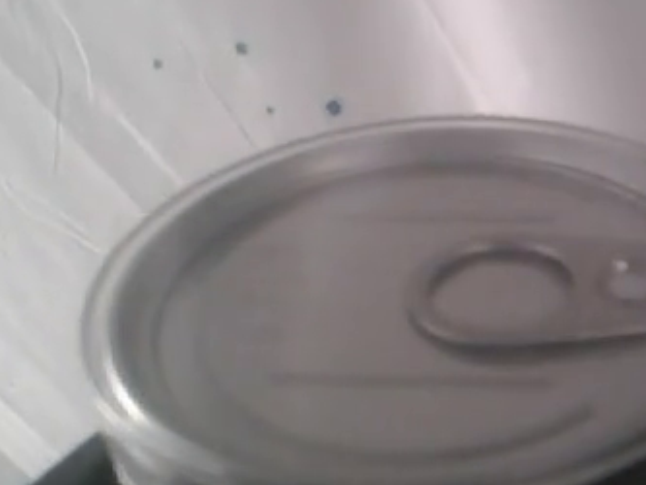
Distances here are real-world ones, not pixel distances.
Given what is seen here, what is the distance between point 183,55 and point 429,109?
5.95 inches

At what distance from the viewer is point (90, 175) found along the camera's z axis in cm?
66.7

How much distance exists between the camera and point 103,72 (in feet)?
1.988

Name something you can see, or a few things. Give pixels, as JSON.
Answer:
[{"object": "round dark jar", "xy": [423, 313]}]

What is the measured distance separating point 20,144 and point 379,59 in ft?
0.892

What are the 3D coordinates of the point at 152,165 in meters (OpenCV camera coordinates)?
(-0.111, -0.050, 0.643)

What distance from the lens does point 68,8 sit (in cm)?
58.3

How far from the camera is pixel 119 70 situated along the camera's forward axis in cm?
60.1

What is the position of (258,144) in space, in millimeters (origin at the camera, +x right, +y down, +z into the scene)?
(-40, -61, 604)

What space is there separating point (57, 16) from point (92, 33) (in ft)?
0.073

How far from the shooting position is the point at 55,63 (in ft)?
2.014

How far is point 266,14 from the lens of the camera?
0.542m

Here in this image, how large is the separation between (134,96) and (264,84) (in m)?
0.090

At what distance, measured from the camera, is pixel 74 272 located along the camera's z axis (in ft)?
2.421

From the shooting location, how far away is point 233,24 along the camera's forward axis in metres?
0.553
